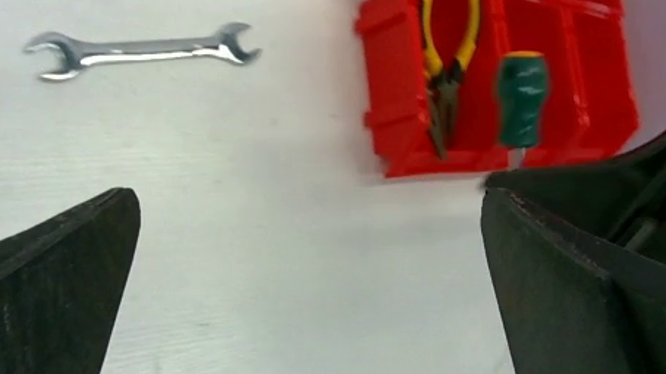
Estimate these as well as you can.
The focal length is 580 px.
1. Seen from behind a backlit sign showing this photo, does the large wrench near column 81, row 56 appear to the left or right of the screwdriver near column 524, row 71?
right
2. To carry something from the large wrench near column 81, row 56 over to the screwdriver near column 524, row 71, which direction in the camera image does the arm travel, right or left?
right
